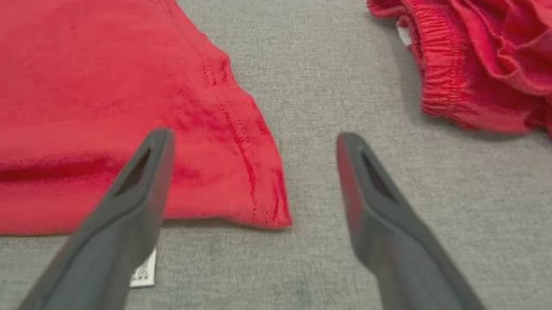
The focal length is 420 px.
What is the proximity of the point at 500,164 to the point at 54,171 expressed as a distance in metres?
0.207

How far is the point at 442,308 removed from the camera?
0.071m

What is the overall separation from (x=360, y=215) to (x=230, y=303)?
0.296 ft

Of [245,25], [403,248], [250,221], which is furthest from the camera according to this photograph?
[245,25]

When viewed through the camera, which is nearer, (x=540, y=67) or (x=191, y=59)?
(x=540, y=67)

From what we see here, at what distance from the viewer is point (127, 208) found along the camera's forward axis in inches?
3.10

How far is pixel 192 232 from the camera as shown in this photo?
0.177 meters

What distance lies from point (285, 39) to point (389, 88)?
0.076 m

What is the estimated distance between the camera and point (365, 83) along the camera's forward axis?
0.769 ft

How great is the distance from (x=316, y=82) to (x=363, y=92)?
2.7 cm

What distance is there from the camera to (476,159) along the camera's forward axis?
0.201m

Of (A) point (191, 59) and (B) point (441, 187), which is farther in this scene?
(A) point (191, 59)

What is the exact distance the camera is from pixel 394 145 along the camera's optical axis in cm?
20.6

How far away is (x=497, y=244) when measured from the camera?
0.575ft

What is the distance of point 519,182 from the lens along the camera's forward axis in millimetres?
193

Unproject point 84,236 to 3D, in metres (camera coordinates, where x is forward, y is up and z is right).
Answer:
(0.073, -0.014, -0.034)

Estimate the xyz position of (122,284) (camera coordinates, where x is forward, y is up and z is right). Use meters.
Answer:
(0.074, -0.023, -0.027)

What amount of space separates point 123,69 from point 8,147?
0.068 metres

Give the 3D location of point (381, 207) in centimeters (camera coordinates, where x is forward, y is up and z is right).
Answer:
(8.7, -1.1, 2.2)

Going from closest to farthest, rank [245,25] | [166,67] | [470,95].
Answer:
[470,95]
[166,67]
[245,25]

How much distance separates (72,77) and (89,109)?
0.025 m

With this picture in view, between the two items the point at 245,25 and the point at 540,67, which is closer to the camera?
the point at 540,67

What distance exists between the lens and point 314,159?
201mm
